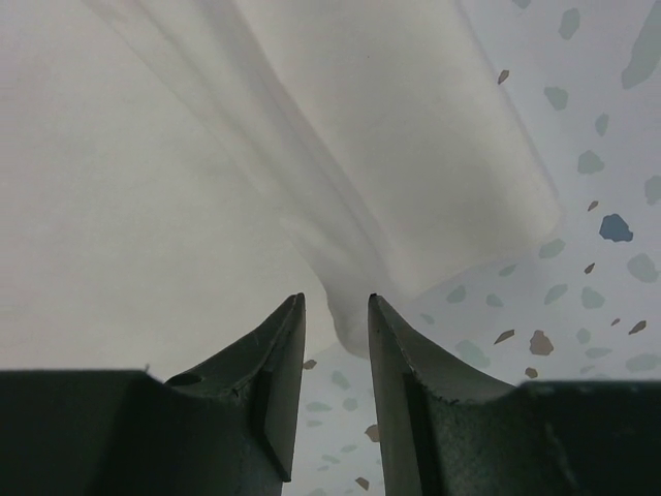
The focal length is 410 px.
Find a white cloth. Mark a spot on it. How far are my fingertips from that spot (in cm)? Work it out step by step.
Where the fingertips would meet: pixel (334, 303), depth ≈ 14.9 cm
White cloth: pixel (364, 114), depth ≈ 15.2 cm
Forward = object depth - fingertip depth = 15.2 - 14.9 = 0.3 cm
Right of the fingertips ≈ 1.1 cm
Down from the fingertips ≈ -7.1 cm
Total distance = √(forward² + right² + down²) = √(0.3² + 1.1² + (-7.1)²) = 7.2 cm
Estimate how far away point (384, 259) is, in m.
0.19
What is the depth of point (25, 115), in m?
0.15
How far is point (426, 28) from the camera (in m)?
0.14
